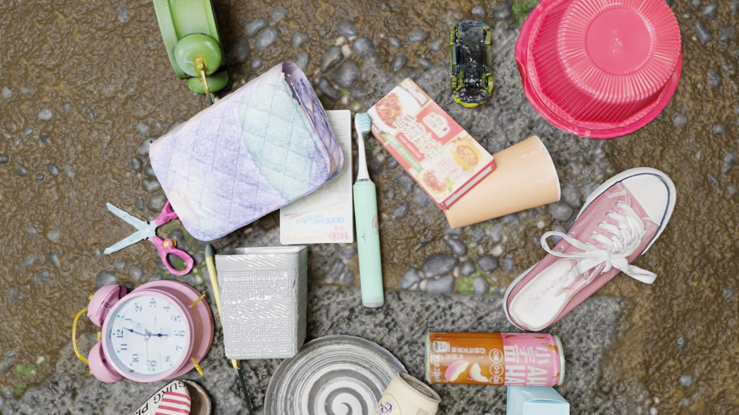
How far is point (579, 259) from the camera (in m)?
0.54
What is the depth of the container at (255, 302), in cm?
59.2
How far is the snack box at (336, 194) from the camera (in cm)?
62.3
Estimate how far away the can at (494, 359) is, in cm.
59.3
